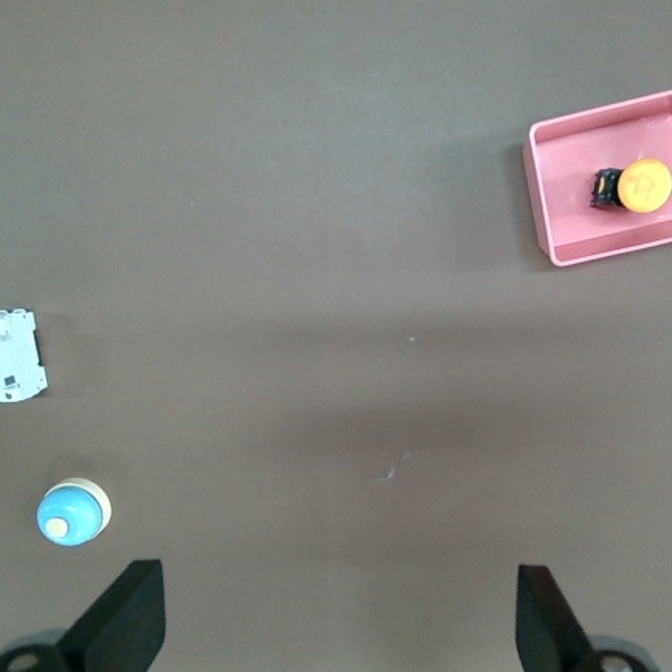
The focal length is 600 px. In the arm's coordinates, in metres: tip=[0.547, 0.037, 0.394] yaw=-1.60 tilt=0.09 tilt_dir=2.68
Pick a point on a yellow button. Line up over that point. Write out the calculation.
Yellow button: at (646, 180)
Going straight down, the gripper lands at: (385, 342)
Offset right in the picture ≈ 0.195 m
Offset up in the picture ≈ 0.133 m
Picture right, in the arm's axes = (cos(yaw), sin(yaw)) = (cos(-1.60), sin(-1.60)) = (-0.029, -1.000)
Picture up, in the arm's axes = (-sin(yaw), cos(yaw)) = (1.000, -0.029)
Move = offset right × picture right + offset up × picture up = 0.195 × (-0.029, -1.000) + 0.133 × (1.000, -0.029) = (0.127, -0.199) m
Goal = tip + move = (0.547, 0.037) + (0.127, -0.199) = (0.674, -0.162) m
Distance to move = √(0.127² + (-0.199)²) = 0.236 m
Lined up to begin with (within 0.02 m)? 0.236 ≥ 0.02, so no
